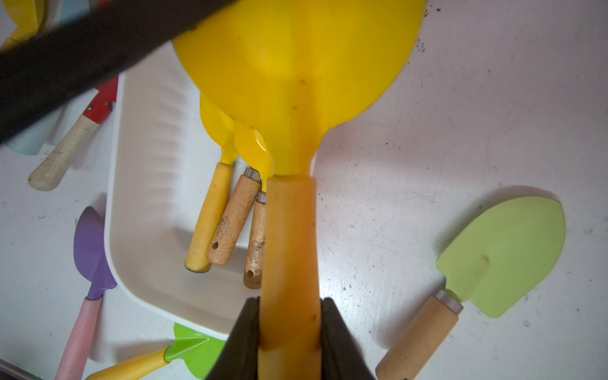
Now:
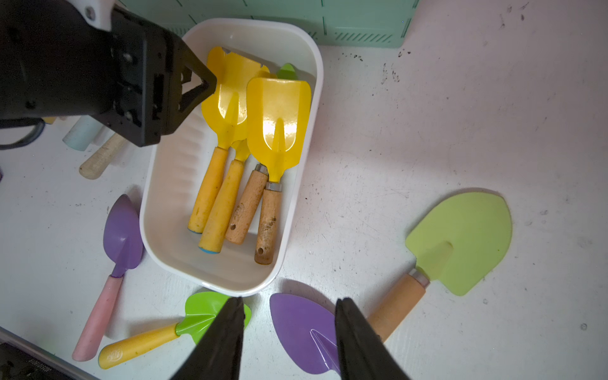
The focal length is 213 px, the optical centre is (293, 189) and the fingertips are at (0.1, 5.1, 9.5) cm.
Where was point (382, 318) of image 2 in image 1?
[410, 357]
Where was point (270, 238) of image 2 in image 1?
[261, 260]
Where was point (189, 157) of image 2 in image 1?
[166, 159]
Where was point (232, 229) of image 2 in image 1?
[214, 248]
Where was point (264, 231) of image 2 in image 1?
[255, 251]
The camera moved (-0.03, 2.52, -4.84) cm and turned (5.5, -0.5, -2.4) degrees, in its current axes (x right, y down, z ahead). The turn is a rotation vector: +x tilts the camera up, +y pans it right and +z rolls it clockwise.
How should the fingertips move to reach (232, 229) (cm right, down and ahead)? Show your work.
In image 1: (214, 248)
Lens distortion: small
Without the rotation = (214, 248) rotated by (-5.5, 0.5, 2.4) degrees = (211, 267)
Parallax in y = 267 - 229 = 38 px
Pixels from centre = 267 - 189 = 78 px
Depth = (focal length * move down - pixels from centre * move ahead) / parallax = (213 * 2.52 - 78 * (-4.84)) / 38 = (536.76 - (-377.52)) / 38 = 914.28 / 38 = 24.1 cm
Right of the camera ~ -6.9 cm
Down from the camera ~ 4.2 cm
Offset = (right, down, depth) - fingertips = (-6.9, 4.2, 24.1) - (0.1, 5.1, 9.5) = (-7.0, -0.9, 14.6) cm
Between the fingers? no
